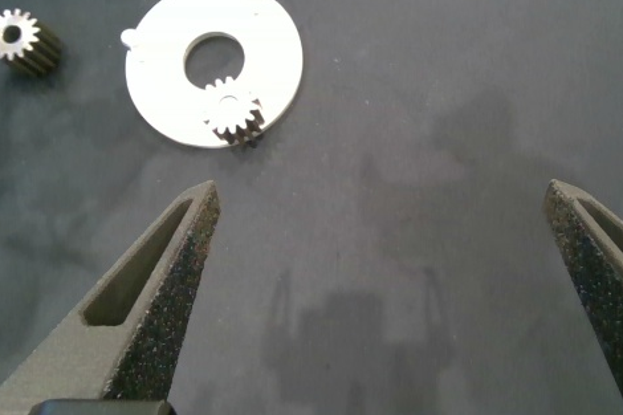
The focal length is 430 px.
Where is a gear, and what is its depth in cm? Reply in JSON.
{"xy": [21, 41], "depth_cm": 32.6}
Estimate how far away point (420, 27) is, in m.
0.344
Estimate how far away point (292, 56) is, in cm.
33.8
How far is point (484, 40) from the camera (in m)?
0.340
